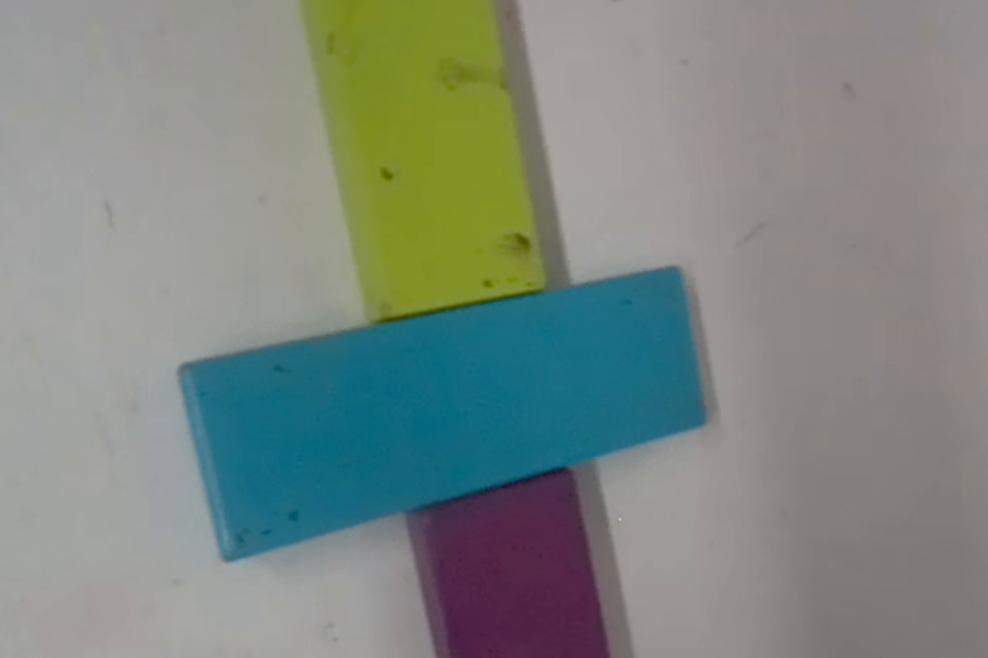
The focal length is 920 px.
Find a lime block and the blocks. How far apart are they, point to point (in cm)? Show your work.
Lime block: pixel (418, 110), depth ≈ 15.7 cm
Blocks: pixel (445, 408), depth ≈ 15.9 cm
Difference in the image plane ≈ 4.7 cm
Depth difference = 15.9 − 15.7 = 0.2 cm
Distance = √(difference in the image plane² + depth difference²) = √(4.7² + 0.2²) = 4.7 cm
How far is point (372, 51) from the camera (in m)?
0.154
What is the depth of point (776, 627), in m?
0.206
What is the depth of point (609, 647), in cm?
18.8
